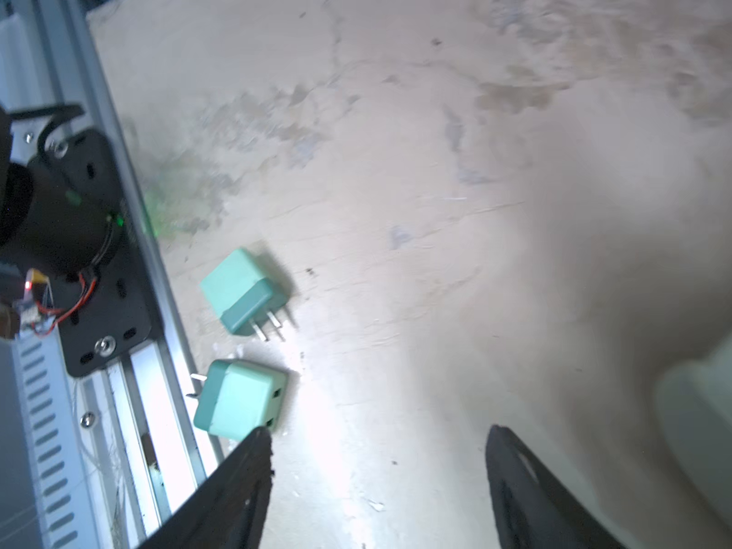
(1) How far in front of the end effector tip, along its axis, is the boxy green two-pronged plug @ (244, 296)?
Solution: Roughly 4.6in
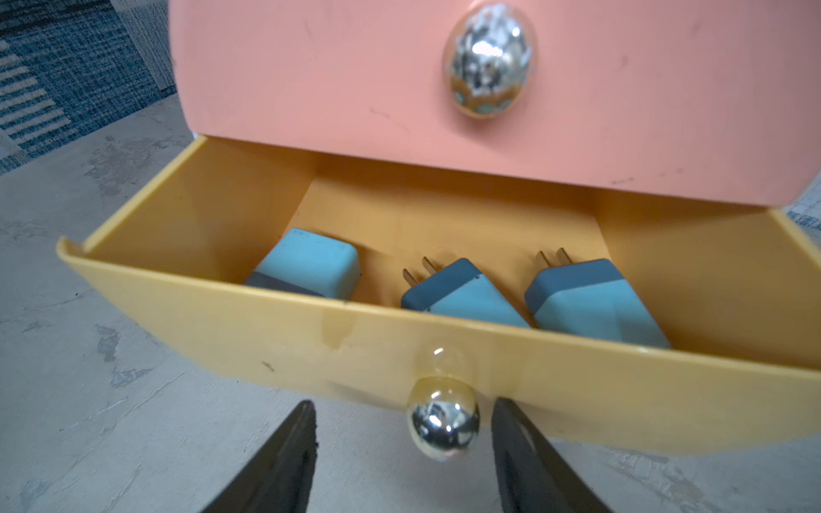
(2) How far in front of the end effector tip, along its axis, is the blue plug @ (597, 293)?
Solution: Roughly 1.3in
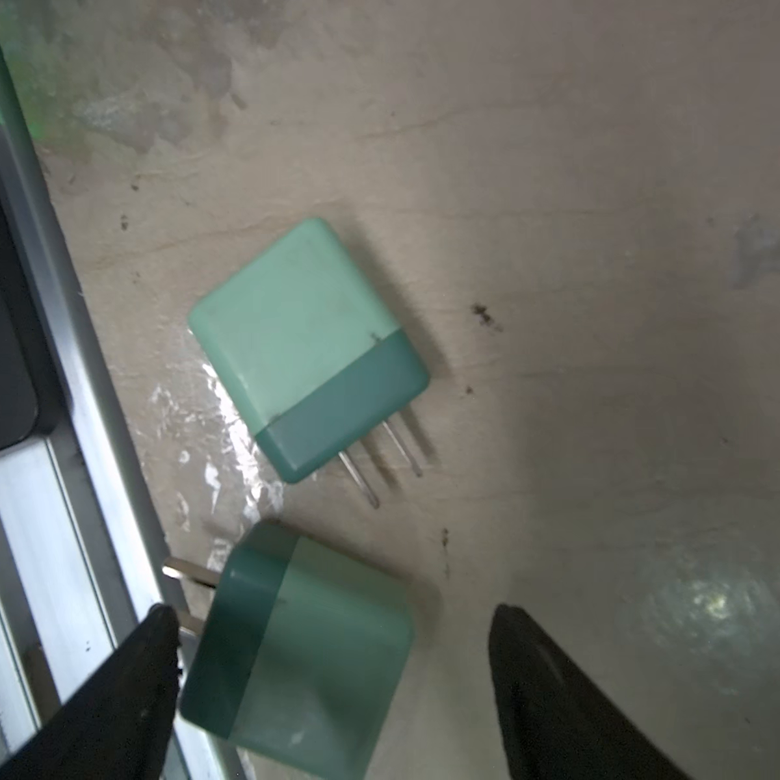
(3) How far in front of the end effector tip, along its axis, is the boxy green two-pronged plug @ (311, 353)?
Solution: Roughly 1.1in
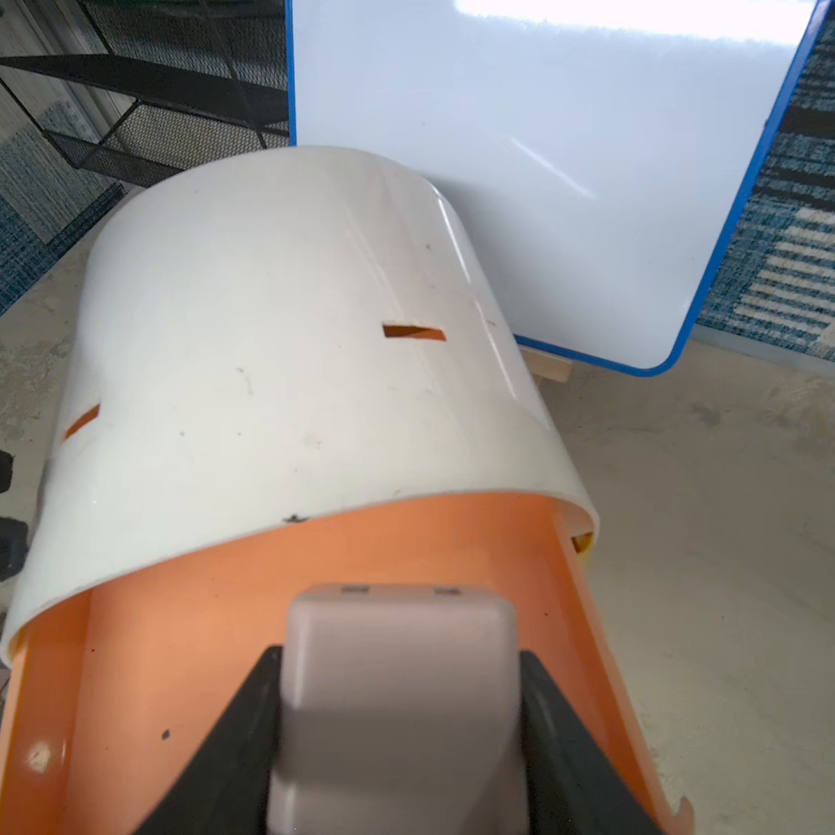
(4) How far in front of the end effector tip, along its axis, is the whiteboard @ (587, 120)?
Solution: Roughly 9.9in
